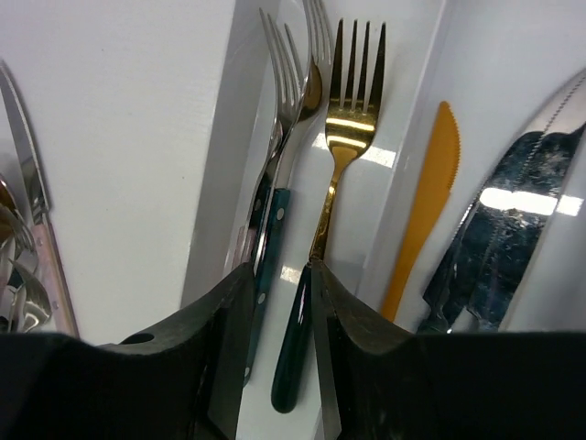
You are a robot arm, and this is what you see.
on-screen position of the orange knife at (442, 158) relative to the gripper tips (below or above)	above
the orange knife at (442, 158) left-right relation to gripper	right
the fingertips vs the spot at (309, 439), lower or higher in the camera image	higher
